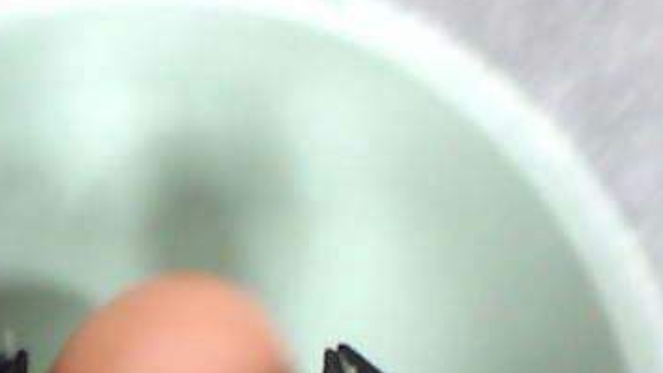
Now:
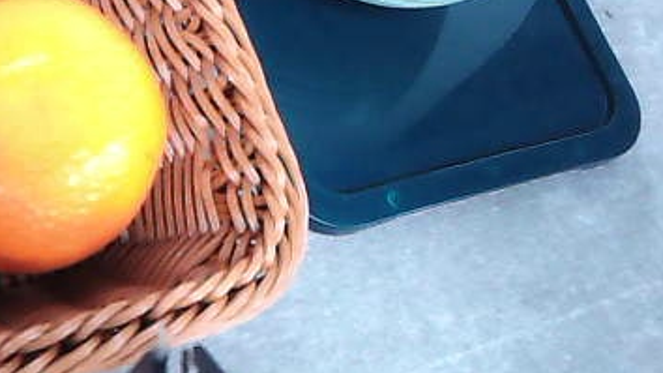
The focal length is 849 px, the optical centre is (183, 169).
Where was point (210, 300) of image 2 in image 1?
out of view
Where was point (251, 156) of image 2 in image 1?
out of view
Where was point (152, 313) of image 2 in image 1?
out of view
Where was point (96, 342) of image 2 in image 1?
out of view
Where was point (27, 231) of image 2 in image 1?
out of view
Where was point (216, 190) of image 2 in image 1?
out of view
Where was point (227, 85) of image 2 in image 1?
out of view
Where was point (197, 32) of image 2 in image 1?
out of view
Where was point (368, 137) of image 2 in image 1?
out of view
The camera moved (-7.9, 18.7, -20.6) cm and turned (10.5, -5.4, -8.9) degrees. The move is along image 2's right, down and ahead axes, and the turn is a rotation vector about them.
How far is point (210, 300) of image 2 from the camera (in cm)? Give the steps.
Match in image 1: out of view, so can't triangulate
Depth ≈ 21.3 cm
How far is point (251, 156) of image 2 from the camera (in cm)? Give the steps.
Match in image 1: out of view, so can't triangulate
Depth ≈ 23.3 cm
